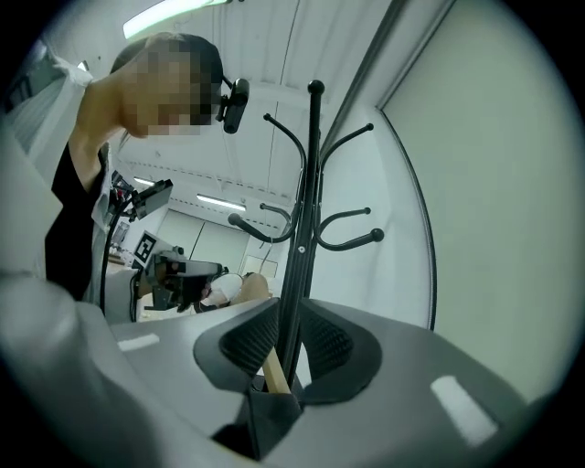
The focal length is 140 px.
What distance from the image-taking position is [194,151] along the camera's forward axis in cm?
194.8

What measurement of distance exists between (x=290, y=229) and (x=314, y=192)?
0.097 m

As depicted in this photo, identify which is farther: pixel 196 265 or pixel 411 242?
pixel 411 242

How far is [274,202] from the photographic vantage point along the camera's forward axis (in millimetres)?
2773

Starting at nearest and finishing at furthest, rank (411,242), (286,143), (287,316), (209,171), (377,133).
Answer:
(287,316) < (411,242) < (377,133) < (286,143) < (209,171)

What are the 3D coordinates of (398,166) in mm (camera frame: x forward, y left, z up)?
(499, -479, 298)

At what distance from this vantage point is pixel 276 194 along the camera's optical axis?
9.084 feet

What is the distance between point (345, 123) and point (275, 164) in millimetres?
1246

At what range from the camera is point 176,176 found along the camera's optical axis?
2.649 metres

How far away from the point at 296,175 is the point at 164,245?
2198 mm

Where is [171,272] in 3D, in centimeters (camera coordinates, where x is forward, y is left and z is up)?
(18.9, 20.8, -6.9)

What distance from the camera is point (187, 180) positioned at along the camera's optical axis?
2.628 meters

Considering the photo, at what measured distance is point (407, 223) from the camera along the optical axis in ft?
1.356

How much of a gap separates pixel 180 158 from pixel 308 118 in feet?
8.518

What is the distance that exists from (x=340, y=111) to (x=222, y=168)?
7.138 feet

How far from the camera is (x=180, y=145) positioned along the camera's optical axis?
1839 millimetres

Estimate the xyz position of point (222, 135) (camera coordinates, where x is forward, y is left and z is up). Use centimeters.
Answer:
(163.5, 100.2, 140.6)

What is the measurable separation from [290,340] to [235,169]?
8.791 ft

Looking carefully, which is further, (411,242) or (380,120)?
(380,120)

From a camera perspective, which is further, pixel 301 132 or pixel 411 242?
pixel 301 132

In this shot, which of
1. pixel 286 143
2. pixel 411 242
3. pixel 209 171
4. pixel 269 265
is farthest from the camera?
pixel 269 265

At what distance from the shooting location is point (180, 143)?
1803 millimetres

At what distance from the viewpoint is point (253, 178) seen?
8.024 ft
